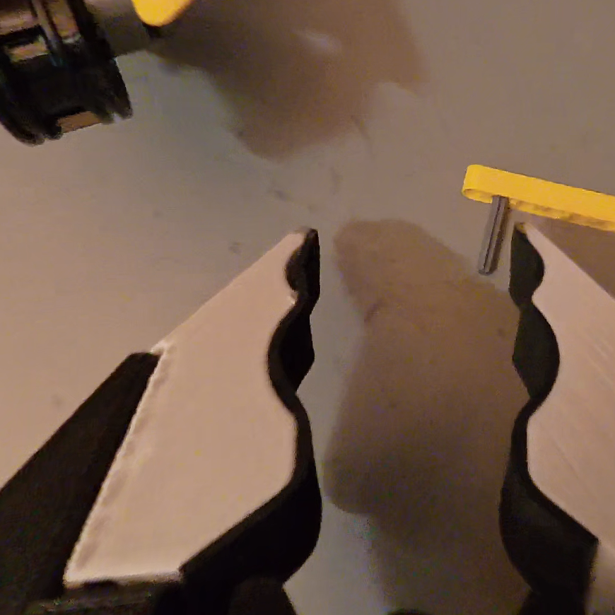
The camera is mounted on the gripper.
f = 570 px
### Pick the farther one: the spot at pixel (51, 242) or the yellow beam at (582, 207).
The spot at pixel (51, 242).

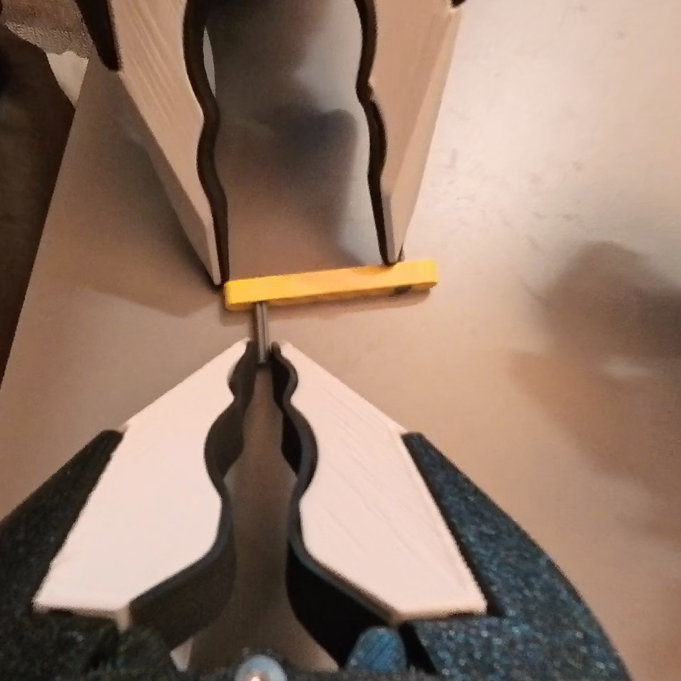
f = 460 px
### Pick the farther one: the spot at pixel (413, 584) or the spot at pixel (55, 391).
The spot at pixel (55, 391).

